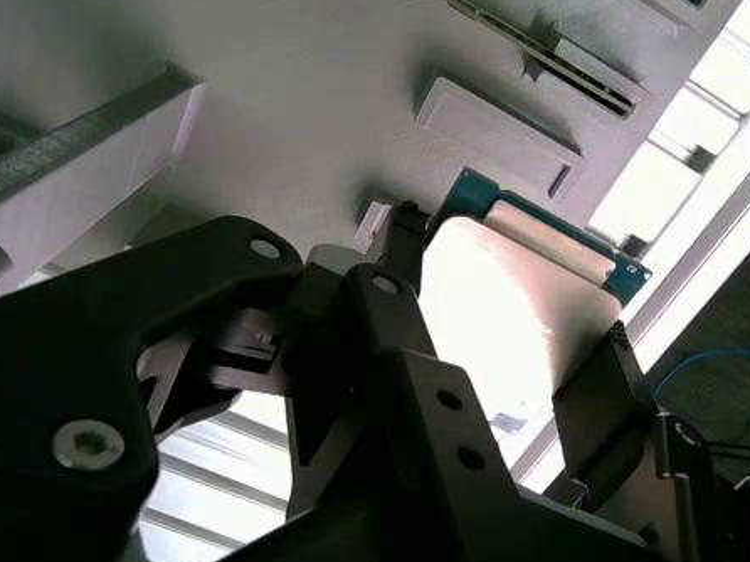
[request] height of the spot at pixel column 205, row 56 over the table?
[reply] Its height is 0.0 inches.
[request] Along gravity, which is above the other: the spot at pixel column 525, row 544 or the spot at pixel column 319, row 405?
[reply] It's the spot at pixel column 525, row 544.
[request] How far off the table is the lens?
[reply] It's 9.1 inches up.
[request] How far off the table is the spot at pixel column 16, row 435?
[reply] Its height is 7.3 inches.
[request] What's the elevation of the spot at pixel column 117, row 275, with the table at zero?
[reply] Its height is 6.0 inches.
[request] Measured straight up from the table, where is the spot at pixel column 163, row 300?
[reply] It's 6.1 inches up.
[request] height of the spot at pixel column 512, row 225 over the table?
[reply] It's 4.0 inches up.
